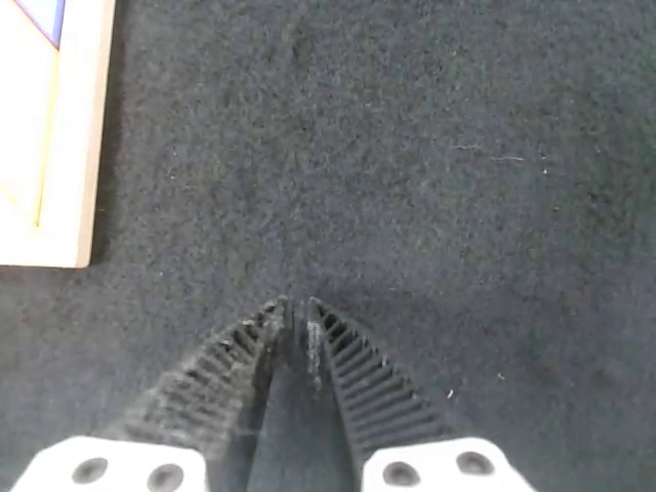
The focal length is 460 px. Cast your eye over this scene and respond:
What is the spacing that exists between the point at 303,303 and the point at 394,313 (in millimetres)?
26

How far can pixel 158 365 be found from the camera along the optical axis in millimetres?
130

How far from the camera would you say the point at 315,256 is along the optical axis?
13.5 cm

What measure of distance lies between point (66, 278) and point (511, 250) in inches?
5.02

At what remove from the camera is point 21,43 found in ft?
0.418

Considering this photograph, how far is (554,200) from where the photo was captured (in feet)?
0.460

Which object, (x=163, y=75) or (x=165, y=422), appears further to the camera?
(x=163, y=75)

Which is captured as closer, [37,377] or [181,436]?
[181,436]

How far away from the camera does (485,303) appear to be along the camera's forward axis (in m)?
0.136

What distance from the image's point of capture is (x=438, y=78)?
14.1 cm

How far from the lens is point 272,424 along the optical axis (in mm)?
124

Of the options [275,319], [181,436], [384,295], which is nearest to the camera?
[181,436]

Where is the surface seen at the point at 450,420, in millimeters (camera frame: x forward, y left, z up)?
(85, -23, -33)

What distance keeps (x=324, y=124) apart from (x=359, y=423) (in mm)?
86

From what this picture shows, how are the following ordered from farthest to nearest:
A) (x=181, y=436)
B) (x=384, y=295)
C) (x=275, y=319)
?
(x=384, y=295) → (x=275, y=319) → (x=181, y=436)

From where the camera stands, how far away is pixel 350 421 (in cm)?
8.4

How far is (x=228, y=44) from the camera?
0.138 m

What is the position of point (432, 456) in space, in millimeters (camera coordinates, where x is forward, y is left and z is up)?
(75, -18, -35)

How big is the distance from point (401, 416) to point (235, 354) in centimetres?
3.8

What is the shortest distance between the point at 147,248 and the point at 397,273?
0.236 ft

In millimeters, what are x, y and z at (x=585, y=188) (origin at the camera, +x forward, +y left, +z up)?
(141, -79, 15)

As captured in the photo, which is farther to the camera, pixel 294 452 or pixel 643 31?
pixel 643 31

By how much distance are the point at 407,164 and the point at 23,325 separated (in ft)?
0.383
